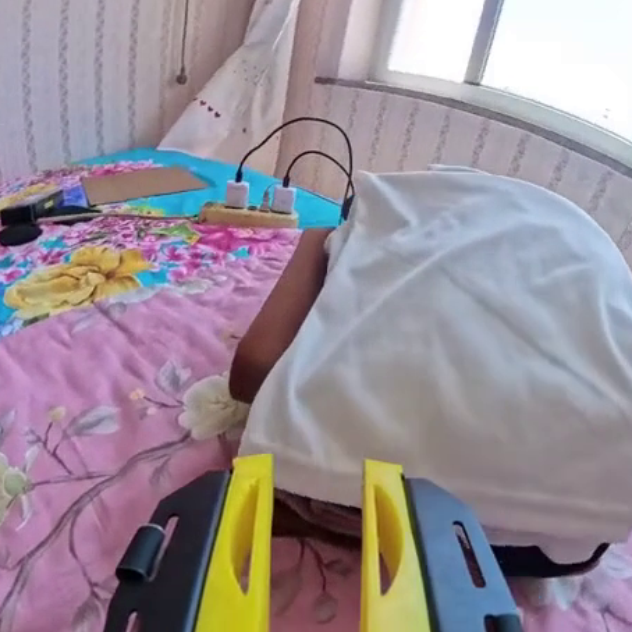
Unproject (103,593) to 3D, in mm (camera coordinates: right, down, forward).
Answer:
(-155, 181, 203)

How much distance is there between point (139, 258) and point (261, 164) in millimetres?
1250

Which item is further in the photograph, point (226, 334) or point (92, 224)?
point (92, 224)

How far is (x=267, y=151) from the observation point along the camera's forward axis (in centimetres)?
179.7

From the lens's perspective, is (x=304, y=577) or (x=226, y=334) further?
(x=226, y=334)

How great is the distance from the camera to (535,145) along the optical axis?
121.0 cm

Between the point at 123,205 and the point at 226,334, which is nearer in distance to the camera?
the point at 226,334

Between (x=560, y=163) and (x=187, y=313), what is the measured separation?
127.4 cm

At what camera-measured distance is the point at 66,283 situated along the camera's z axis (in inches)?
23.42

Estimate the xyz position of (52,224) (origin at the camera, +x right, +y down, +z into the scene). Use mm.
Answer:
(-593, -255, 815)

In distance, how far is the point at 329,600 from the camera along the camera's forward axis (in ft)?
0.750

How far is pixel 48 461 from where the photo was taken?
287 millimetres

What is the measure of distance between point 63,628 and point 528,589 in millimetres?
367

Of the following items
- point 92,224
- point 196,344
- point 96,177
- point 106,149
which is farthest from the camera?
point 106,149

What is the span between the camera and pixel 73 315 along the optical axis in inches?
20.07

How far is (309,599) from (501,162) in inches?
57.76

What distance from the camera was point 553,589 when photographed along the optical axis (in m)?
0.240

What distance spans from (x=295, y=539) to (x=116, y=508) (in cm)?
14.9

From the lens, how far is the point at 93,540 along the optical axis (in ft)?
0.771

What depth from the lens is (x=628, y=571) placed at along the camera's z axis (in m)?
0.259

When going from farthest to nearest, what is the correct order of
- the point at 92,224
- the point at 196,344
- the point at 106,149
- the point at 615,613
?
the point at 106,149 → the point at 92,224 → the point at 196,344 → the point at 615,613

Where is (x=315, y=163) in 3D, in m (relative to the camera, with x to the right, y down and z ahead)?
(-0.004, -0.705, 1.813)

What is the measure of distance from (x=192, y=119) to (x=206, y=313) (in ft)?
4.556
